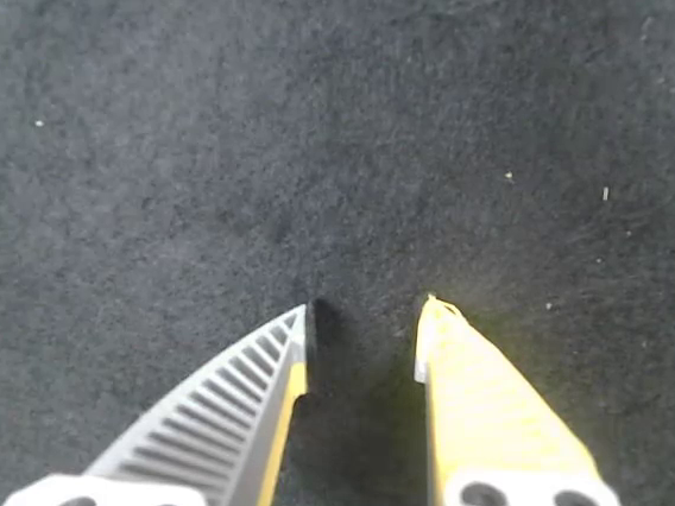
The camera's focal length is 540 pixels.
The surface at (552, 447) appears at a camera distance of 3.4 in.
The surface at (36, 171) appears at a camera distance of 6.0 in.
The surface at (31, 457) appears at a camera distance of 6.9 in.
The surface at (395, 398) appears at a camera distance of 6.4 in.
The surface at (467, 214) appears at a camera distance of 5.8 in.
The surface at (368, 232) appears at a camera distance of 5.9 in.
